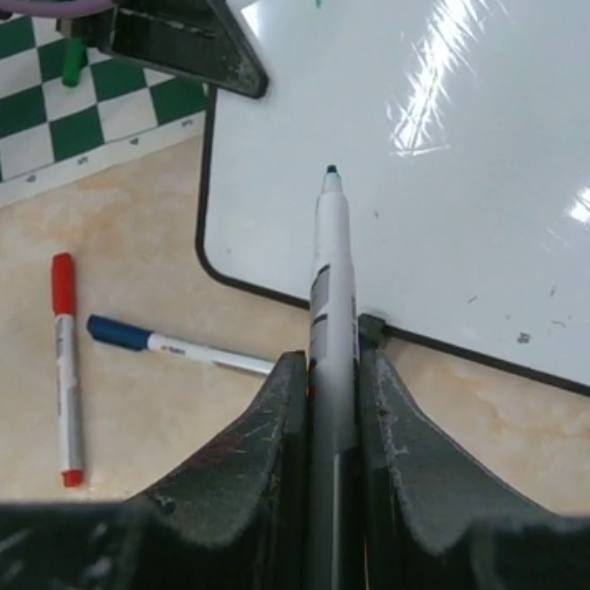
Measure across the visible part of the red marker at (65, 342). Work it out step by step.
Real span ~ 13.9 cm
Edge pixels: (62, 254), (72, 485)
Apparent span = sqrt((72 - 62)**2 + (485 - 254)**2) = 231 px
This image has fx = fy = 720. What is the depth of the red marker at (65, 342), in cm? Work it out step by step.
Depth = focal length * real span / apparent span = 720 * 13.9 / 231 = 43.3 cm
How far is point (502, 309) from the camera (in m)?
0.357
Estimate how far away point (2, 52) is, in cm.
53.2
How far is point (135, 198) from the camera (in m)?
0.462
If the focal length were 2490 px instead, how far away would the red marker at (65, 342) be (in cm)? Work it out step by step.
Depth = focal length * real span / apparent span = 2490 * 13.9 / 231 = 149.8 cm
